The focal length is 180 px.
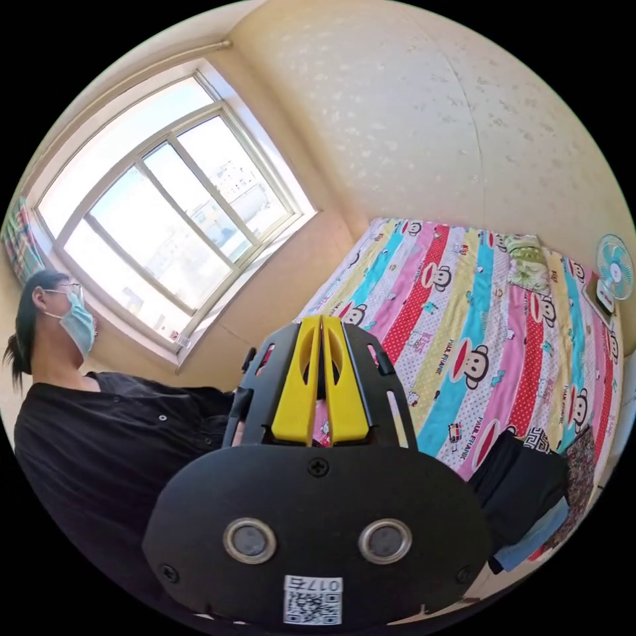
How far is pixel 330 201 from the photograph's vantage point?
5.830 ft

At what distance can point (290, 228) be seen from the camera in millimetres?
1725

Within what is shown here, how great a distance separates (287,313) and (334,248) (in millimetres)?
934

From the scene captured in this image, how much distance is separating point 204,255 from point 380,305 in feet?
5.023

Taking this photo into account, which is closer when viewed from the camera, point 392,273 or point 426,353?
point 426,353

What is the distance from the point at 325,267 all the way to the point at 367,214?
2.497ft

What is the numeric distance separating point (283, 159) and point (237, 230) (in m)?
0.822

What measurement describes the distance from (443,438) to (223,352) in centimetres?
172.0

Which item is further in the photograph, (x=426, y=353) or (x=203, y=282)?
(x=203, y=282)

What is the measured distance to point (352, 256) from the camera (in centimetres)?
151.4

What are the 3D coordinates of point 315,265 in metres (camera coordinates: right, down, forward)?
(-0.012, -0.620, 1.927)

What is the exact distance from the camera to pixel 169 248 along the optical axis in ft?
3.943

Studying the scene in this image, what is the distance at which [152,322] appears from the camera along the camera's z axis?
1.243 m

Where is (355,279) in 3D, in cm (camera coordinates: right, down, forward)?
(29.2, -32.8, 134.3)

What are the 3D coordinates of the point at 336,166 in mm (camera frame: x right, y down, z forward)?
(199, -1546, 1428)

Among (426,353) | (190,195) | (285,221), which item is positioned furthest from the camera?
(285,221)

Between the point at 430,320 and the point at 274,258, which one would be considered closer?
the point at 430,320

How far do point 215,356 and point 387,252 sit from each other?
1.740 meters

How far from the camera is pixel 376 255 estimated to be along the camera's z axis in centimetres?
138.7

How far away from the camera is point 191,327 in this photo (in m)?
1.436

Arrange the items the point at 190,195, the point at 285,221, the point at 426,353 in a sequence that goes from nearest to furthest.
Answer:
the point at 426,353
the point at 190,195
the point at 285,221

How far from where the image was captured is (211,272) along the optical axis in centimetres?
150.2

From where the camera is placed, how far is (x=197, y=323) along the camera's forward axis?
1.469 meters
